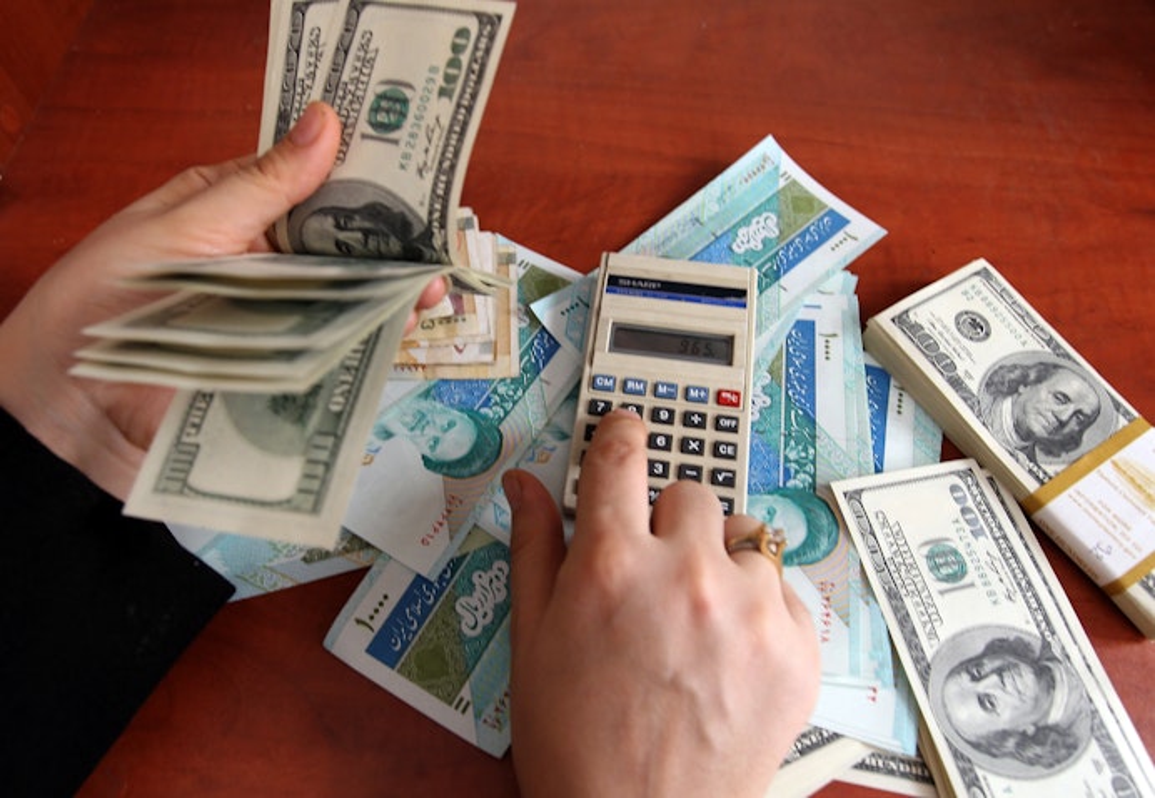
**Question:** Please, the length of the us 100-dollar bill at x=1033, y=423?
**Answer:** Probably 17.7 centimeters.

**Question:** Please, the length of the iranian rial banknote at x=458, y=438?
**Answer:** Probably 14.0 centimeters.

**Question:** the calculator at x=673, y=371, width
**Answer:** Looks like 7.0 centimeters.

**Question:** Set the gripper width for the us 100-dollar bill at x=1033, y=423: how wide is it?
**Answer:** The us 100-dollar bill at x=1033, y=423: about 6.2 centimeters.

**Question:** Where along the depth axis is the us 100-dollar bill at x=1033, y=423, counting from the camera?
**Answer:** 38.1 centimeters or so.

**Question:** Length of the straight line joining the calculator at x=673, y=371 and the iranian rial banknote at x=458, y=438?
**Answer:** 9.4 centimeters or so.

